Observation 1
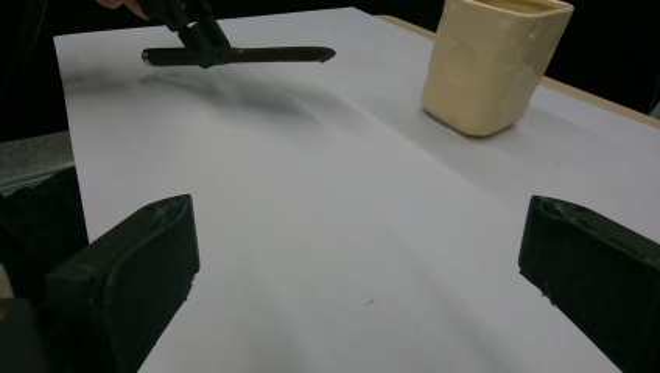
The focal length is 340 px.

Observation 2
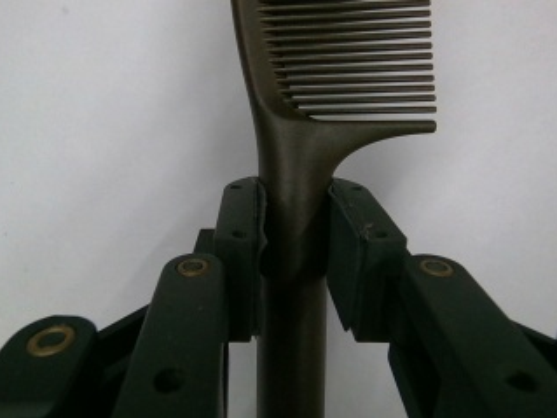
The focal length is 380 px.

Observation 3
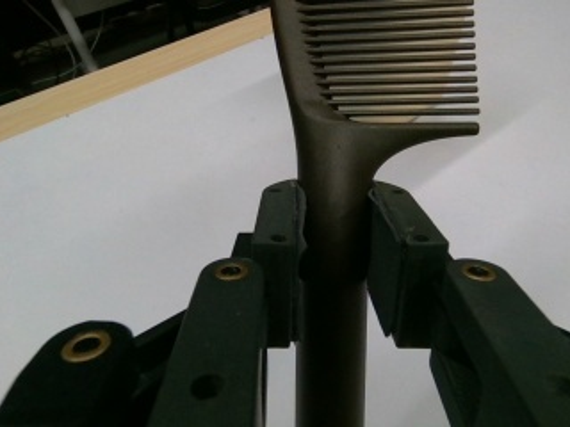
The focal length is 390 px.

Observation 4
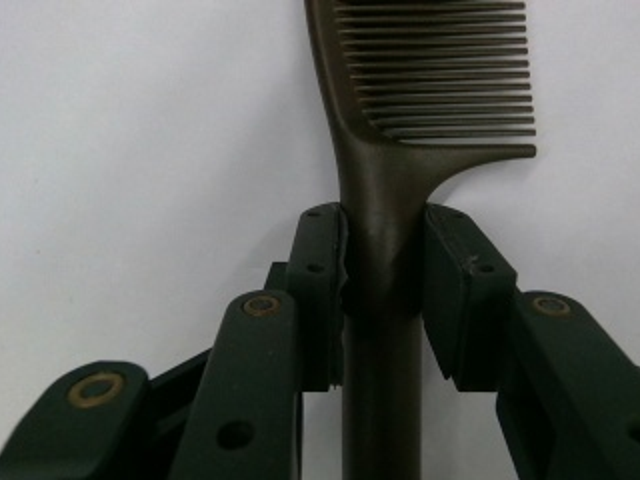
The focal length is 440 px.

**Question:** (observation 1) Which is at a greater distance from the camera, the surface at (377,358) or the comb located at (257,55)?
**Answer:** comb located at (257,55)

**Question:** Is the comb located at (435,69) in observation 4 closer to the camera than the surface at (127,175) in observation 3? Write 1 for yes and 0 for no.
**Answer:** 1

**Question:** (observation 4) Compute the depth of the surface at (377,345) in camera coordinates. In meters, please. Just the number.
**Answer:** 0.091

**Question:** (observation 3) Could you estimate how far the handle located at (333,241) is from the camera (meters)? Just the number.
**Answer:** 0.099

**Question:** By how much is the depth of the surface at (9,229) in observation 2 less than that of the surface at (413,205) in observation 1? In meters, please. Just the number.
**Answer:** 0.104

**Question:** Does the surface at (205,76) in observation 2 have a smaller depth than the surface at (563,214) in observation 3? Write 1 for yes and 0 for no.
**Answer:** 1

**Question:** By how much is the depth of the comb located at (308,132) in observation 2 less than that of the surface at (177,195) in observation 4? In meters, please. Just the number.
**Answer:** 0.022

